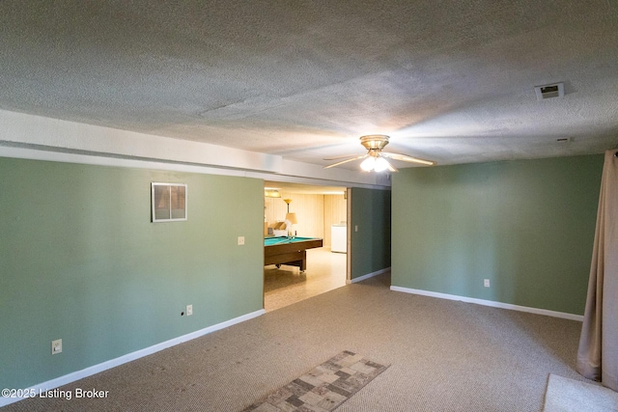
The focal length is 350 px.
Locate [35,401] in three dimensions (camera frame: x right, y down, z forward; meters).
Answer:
(-2.11, 1.51, 2.70)

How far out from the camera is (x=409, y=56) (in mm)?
1546

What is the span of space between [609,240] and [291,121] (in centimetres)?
285

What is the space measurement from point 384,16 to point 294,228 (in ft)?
35.0

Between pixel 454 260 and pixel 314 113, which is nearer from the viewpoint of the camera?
pixel 314 113

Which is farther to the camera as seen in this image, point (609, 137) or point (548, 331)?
point (548, 331)

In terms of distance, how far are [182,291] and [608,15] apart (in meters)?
3.97

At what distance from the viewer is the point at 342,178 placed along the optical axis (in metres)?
6.23

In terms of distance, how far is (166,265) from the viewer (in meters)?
3.75

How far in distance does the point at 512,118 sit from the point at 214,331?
374 cm

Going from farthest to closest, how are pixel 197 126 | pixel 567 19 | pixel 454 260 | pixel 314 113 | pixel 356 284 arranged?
pixel 356 284 > pixel 454 260 > pixel 197 126 > pixel 314 113 > pixel 567 19

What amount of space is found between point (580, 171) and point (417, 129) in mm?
3013

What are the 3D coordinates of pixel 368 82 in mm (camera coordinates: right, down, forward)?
(318, -661, 1879)

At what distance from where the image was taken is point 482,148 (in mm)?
3971

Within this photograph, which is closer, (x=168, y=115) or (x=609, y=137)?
(x=168, y=115)

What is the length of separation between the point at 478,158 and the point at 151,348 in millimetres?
4667

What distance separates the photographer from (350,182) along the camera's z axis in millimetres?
6605

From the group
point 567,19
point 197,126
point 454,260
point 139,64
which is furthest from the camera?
point 454,260

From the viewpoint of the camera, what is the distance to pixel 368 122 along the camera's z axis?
2727mm

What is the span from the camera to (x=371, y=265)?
734 centimetres

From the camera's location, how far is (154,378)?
10.0 ft

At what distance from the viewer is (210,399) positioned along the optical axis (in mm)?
2727

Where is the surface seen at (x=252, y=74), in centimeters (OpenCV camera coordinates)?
(-29, -67, 178)
